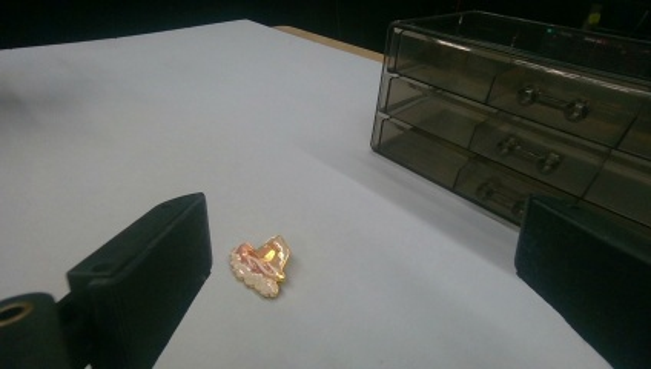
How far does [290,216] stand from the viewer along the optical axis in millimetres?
221

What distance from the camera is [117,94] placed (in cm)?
36.1

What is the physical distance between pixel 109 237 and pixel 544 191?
10.41 inches

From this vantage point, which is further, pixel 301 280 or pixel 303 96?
pixel 303 96

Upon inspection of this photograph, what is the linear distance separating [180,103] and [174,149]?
0.10 metres

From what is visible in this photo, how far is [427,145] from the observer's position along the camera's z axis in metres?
0.25

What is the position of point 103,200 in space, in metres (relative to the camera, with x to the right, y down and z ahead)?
(-0.149, 0.011, 0.223)

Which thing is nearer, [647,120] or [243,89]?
[647,120]

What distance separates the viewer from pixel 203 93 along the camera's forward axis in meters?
0.38

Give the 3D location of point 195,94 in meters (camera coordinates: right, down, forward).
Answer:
(-0.144, -0.100, 0.370)

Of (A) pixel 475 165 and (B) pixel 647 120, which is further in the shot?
(A) pixel 475 165

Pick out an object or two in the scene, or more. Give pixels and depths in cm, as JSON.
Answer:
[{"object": "smoky translucent plastic drawer chest", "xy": [528, 125], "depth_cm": 19.6}, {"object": "small pink-and-gold enamelled trinket", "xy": [263, 266], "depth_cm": 17.6}]

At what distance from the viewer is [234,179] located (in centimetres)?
25.0

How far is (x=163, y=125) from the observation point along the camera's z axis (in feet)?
1.02

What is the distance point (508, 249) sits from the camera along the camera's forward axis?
8.14 inches

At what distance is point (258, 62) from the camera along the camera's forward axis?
47.2 centimetres

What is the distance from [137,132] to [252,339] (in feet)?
0.75
